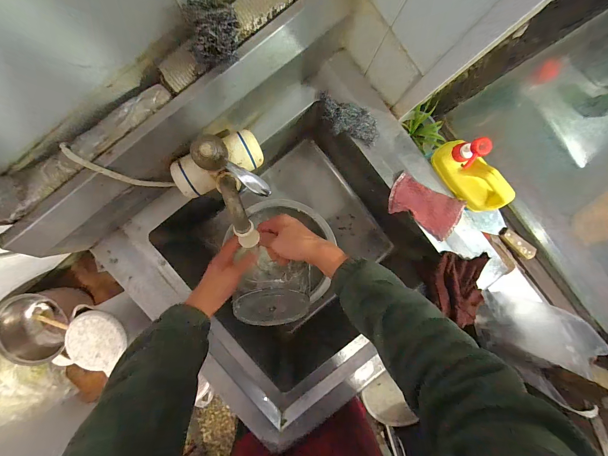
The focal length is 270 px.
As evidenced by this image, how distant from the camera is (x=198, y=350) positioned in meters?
0.39

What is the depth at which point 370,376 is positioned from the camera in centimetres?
53.2

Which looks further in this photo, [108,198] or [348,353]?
[348,353]

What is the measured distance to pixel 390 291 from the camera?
0.37 metres

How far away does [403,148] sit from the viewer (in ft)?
1.66

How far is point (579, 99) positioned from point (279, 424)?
116.8 cm

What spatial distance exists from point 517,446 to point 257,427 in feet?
1.43

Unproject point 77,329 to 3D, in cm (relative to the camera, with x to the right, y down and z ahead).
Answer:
(-47.5, 21.2, 56.4)

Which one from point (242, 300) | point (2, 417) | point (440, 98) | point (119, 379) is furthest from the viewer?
point (2, 417)

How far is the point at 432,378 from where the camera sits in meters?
0.33

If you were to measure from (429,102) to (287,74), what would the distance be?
0.29 metres

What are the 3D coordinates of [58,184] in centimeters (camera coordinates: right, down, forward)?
(-32.4, -5.7, 35.4)

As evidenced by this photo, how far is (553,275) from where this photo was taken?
2.246 ft

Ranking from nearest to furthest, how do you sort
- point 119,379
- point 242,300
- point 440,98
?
point 119,379
point 242,300
point 440,98

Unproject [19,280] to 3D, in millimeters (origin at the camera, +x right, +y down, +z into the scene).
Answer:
(-769, 141, 725)

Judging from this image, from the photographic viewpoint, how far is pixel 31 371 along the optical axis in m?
0.69

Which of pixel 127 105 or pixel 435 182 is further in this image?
pixel 435 182

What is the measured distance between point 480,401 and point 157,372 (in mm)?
389

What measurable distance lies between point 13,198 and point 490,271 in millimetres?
774

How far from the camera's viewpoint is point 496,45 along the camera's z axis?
1.256ft

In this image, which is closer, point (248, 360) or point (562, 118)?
point (248, 360)

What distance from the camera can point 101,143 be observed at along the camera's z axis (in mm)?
360

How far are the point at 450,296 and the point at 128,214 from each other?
1.998 ft
